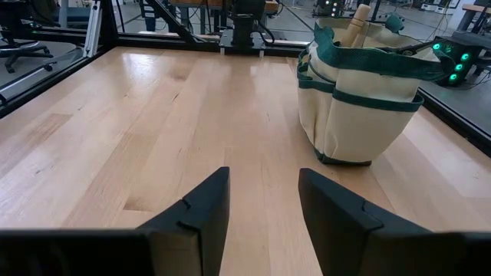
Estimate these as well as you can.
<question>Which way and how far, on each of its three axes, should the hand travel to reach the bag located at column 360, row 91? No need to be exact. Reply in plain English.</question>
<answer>That's 0.11 meters right, 0.01 meters up and 0.15 meters forward.</answer>
